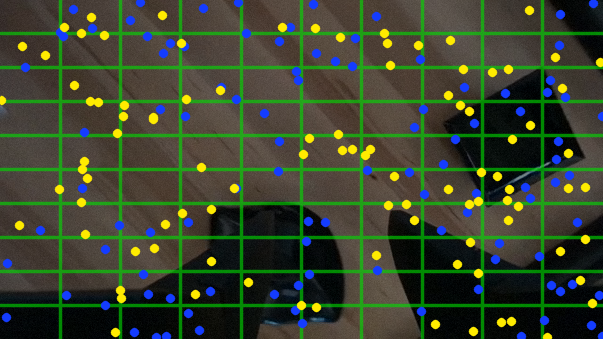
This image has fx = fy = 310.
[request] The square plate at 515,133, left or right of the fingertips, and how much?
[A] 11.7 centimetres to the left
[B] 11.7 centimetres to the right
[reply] B
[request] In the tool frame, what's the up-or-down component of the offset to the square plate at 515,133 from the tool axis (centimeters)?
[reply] 1.1 centimetres up
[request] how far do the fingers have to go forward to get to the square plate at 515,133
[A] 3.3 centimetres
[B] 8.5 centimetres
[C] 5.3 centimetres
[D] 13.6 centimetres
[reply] B
